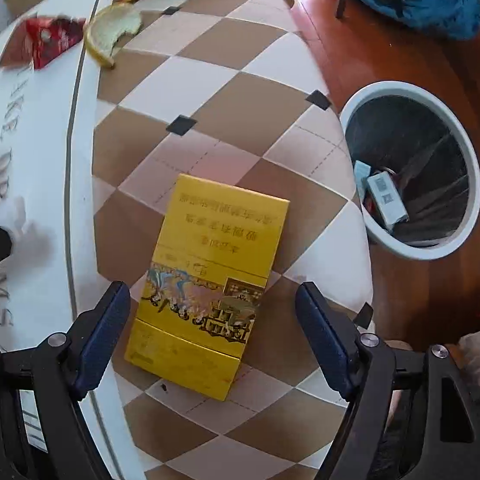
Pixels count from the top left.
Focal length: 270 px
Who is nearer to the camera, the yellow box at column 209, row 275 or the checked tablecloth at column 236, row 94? the yellow box
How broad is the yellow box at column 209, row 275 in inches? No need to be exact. about 2 inches
